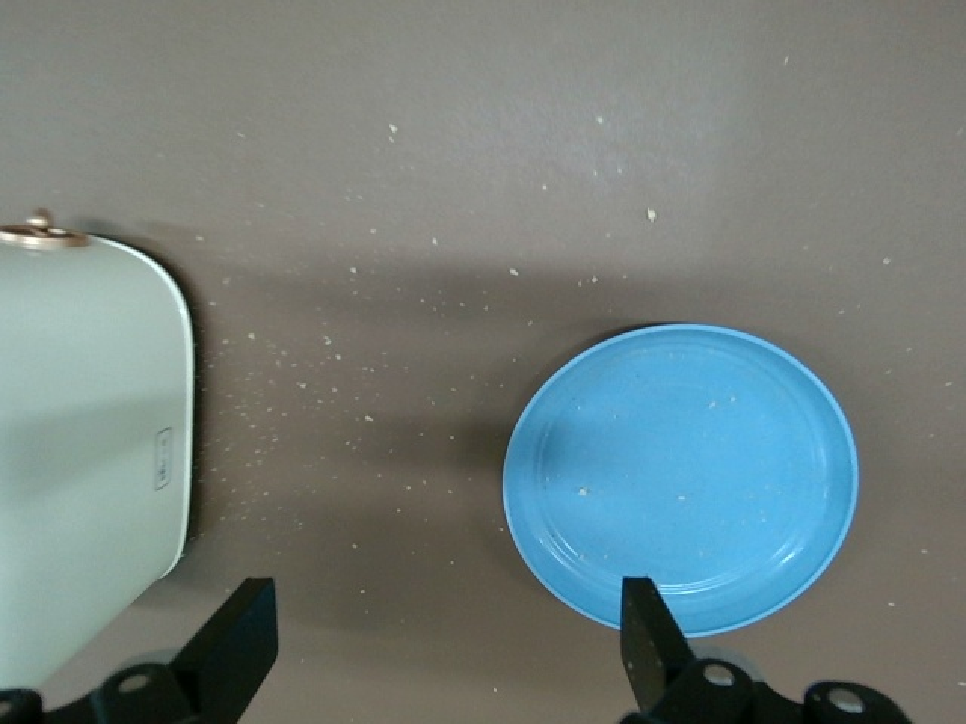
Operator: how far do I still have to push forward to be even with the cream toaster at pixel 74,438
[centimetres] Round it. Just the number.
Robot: 11
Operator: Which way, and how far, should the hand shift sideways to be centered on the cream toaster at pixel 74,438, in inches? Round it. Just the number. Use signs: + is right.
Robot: -7
